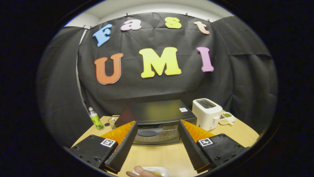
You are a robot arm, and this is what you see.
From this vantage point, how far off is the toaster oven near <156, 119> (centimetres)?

29.3

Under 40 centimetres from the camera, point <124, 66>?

no

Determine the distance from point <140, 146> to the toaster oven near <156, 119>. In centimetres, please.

21.8

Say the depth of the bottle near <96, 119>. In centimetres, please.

38.3

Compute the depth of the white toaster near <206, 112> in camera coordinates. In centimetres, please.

32.4

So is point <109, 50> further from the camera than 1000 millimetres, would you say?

no

